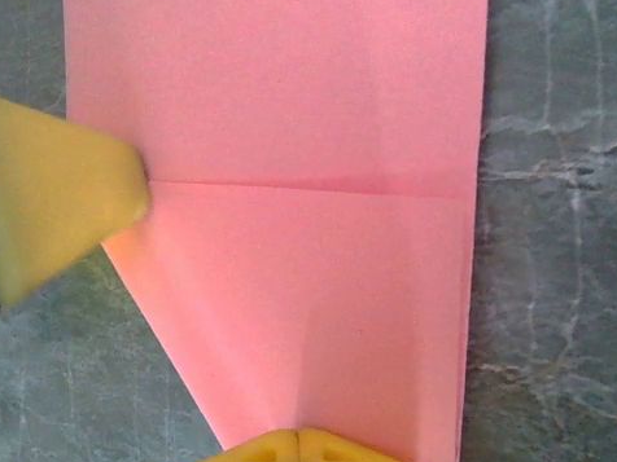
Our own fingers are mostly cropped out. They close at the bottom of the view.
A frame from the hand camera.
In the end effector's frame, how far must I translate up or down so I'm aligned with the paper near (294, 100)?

up 0.060 m

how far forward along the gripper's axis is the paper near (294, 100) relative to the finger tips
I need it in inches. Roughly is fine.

1 inch

